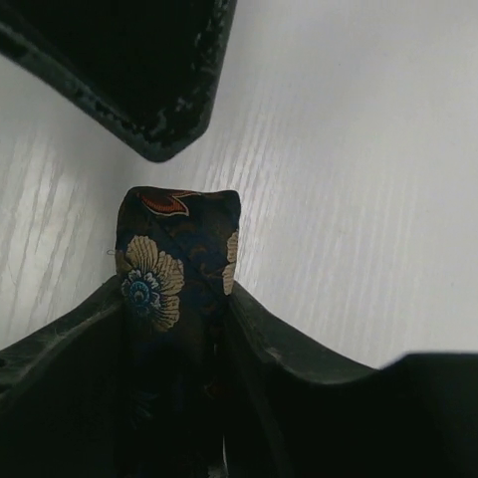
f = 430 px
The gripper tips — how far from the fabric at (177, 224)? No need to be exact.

41 mm.

